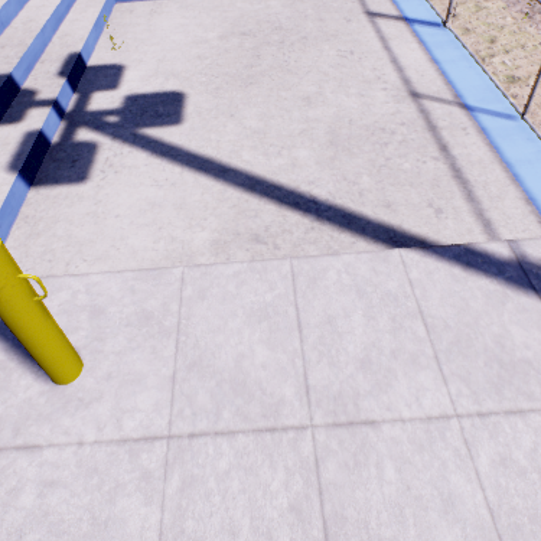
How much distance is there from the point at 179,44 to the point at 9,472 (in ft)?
18.3

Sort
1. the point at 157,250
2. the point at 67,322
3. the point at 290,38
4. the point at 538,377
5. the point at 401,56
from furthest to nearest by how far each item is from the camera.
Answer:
1. the point at 290,38
2. the point at 401,56
3. the point at 157,250
4. the point at 67,322
5. the point at 538,377

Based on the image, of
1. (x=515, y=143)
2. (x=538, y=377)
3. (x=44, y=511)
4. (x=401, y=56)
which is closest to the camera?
(x=44, y=511)

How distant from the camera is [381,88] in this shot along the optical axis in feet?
17.0

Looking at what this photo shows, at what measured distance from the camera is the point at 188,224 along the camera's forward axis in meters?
3.96

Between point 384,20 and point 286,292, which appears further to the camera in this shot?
point 384,20

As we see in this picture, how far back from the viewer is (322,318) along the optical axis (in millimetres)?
3212

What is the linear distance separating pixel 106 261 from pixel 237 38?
4.17 m

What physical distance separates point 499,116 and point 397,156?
1.31 metres

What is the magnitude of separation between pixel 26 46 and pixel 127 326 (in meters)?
4.29

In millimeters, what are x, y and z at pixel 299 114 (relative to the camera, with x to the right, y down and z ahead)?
(315, -1732, 4916)

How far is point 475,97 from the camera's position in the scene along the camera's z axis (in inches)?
195

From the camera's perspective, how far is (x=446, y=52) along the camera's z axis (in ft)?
18.5

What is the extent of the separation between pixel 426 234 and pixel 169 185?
2.33 metres

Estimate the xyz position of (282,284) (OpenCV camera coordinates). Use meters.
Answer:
(0.08, 0.08, 3.40)

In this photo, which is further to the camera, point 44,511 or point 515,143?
point 515,143

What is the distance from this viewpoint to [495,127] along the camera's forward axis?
4.60 meters

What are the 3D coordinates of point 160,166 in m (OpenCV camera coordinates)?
(-1.10, -1.05, 4.47)

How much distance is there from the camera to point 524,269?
133 inches

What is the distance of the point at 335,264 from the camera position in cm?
349

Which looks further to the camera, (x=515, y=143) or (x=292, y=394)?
(x=515, y=143)

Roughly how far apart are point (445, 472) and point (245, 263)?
71.2 inches

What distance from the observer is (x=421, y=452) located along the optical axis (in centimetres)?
268
